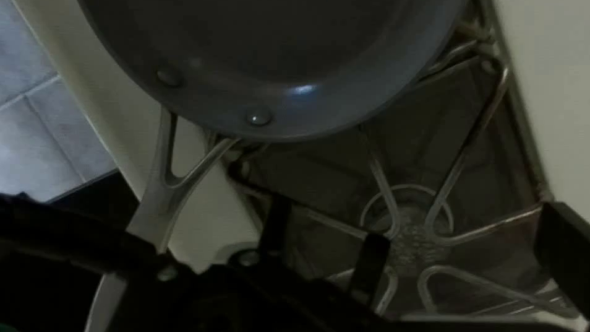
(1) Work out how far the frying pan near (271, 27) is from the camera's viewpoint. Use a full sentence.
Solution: From the lens, the frying pan near (271, 27) is about 11.0 inches away.
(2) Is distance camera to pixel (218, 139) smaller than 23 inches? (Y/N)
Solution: Y.
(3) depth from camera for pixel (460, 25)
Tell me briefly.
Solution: The image puts pixel (460, 25) at a depth of 11.6 inches.
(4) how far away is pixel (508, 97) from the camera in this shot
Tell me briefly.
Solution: Pixel (508, 97) appears at a camera distance of 12.1 inches.
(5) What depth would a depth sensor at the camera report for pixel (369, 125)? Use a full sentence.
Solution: The estimated depth of pixel (369, 125) from the camera is 12.9 inches.
